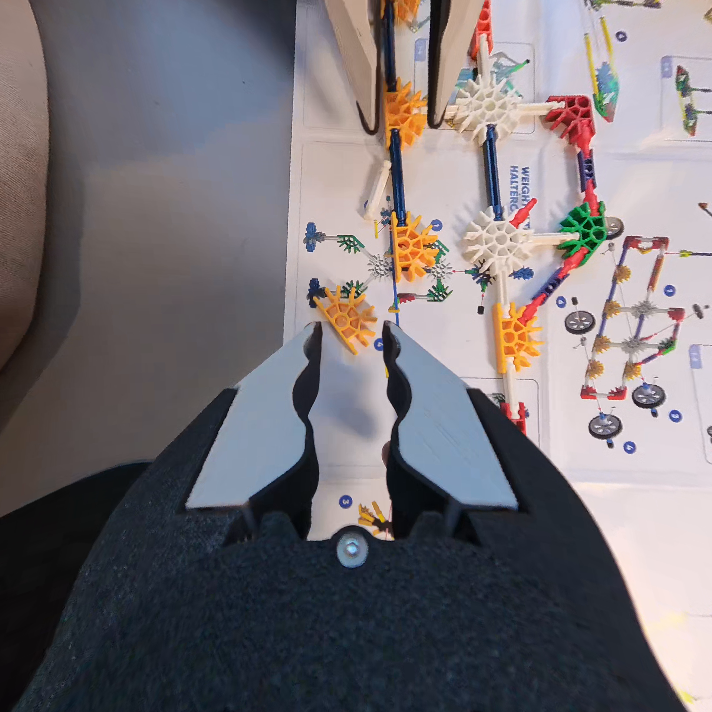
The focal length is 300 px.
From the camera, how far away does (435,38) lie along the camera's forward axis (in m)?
0.123

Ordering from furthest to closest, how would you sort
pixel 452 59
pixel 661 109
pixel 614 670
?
1. pixel 661 109
2. pixel 452 59
3. pixel 614 670

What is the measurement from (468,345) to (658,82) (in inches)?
7.67

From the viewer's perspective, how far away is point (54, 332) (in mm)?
154

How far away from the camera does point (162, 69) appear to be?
16.5 cm

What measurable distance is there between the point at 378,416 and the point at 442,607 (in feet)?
0.377

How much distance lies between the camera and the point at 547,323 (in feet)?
0.545

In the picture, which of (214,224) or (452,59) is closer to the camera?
(452,59)

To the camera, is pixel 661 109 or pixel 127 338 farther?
pixel 661 109

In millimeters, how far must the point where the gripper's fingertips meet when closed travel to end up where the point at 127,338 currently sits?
119

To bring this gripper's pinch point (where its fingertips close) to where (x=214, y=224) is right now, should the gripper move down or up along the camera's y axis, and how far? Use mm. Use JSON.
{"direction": "up", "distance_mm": 57}

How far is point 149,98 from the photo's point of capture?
0.163 meters

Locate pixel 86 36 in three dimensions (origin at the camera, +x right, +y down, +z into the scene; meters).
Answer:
(-0.147, -0.175, 0.163)

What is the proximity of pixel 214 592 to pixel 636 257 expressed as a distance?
0.787 ft

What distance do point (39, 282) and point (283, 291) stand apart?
125 mm

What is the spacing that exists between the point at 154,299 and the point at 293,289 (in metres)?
0.073

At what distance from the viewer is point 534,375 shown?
165 mm

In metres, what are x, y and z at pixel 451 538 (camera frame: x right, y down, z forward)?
(0.021, 0.041, 0.067)

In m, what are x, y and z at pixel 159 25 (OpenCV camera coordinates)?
(-0.109, -0.184, 0.166)

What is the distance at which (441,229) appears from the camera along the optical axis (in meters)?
0.167

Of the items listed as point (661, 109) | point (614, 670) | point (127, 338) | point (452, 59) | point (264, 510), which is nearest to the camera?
point (614, 670)

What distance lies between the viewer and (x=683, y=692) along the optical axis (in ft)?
0.506

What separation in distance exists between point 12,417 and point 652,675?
0.241 metres

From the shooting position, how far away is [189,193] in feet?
0.531

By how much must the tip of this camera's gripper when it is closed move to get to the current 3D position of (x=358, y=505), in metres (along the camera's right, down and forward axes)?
(0.001, 0.093, 0.004)

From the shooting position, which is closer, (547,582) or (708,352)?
(547,582)

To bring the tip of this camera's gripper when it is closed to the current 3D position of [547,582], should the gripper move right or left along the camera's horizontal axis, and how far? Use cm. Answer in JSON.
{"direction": "right", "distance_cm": 3.3}
